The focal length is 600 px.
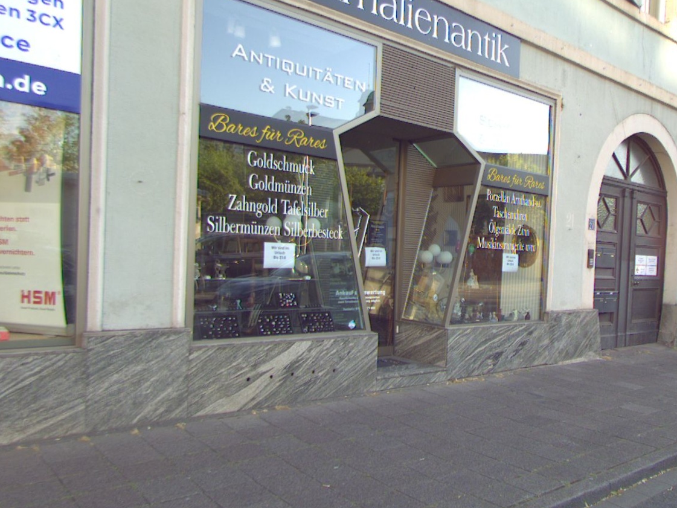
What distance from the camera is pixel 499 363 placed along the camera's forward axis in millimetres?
6708

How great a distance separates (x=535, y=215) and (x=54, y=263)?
5.53m

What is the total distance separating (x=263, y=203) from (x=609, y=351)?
5847mm

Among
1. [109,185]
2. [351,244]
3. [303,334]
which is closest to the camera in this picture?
[109,185]

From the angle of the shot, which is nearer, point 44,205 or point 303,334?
point 44,205

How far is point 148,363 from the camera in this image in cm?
450

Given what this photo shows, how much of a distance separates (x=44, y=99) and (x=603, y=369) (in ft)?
20.6

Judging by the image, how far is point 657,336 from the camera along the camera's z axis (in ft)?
31.2

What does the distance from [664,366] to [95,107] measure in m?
7.03

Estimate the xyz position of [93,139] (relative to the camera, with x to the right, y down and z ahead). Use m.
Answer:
(-1.65, -0.74, 4.32)

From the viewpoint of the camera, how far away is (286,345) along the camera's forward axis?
5.15 metres

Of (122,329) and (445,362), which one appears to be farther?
(445,362)

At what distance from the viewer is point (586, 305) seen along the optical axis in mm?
7824

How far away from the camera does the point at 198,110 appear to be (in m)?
4.77

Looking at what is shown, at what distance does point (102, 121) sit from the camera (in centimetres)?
437

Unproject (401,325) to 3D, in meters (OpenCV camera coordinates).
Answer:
(0.75, 0.80, 6.92)

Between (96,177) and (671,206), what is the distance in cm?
897

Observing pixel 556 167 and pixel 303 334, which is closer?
pixel 303 334

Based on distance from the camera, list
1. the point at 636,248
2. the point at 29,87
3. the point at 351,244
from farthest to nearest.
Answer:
the point at 636,248, the point at 351,244, the point at 29,87

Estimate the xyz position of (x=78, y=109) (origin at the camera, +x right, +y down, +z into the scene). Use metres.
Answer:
(-1.73, -0.93, 4.30)

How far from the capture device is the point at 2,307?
458cm

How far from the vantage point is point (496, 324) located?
670cm

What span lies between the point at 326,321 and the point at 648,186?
253 inches
